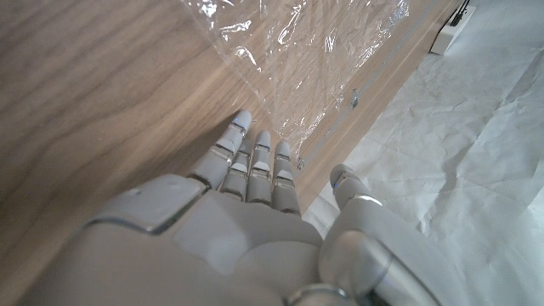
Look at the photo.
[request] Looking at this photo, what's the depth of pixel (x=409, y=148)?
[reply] 55.6 cm
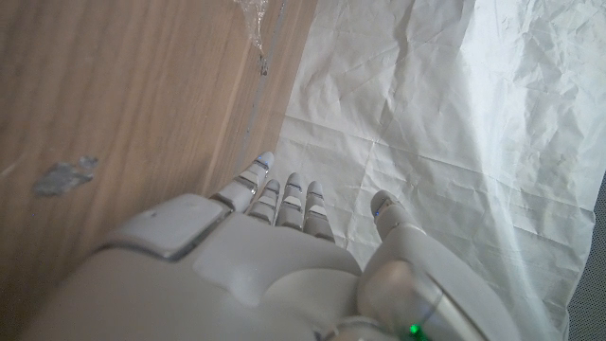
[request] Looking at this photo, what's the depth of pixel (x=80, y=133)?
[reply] 8.9 cm
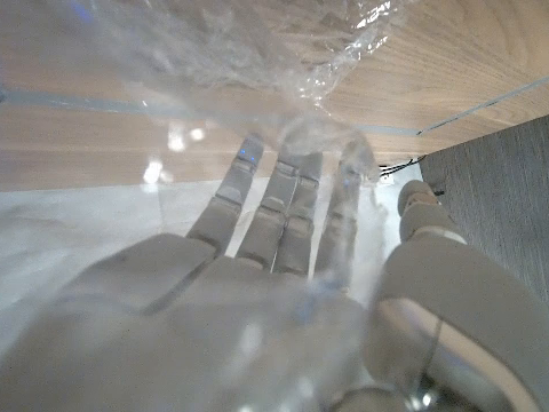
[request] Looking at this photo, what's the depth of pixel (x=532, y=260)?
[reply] 124.6 cm
